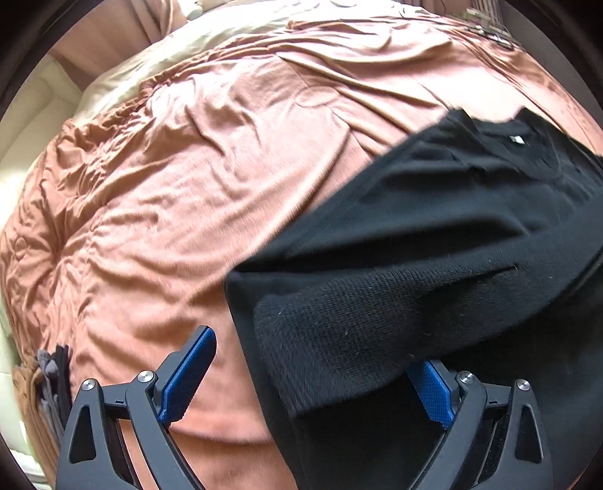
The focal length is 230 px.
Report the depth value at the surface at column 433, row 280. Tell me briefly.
0.085 m from the camera.
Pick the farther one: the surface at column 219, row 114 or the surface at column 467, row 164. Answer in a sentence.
The farther one is the surface at column 219, row 114.
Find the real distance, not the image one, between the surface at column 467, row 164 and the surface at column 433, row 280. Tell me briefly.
About 0.115 m, straight-line.
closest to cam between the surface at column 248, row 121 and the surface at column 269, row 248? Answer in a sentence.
It looks like the surface at column 269, row 248 is nearer.
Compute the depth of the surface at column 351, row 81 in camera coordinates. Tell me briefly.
Looks like 0.219 m.
